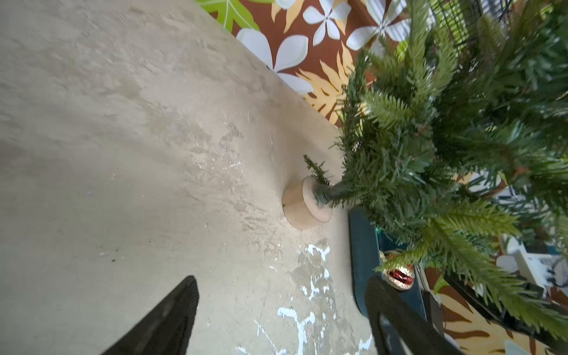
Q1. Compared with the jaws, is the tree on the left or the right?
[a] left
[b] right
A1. b

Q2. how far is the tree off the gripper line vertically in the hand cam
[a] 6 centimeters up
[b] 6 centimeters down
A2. a

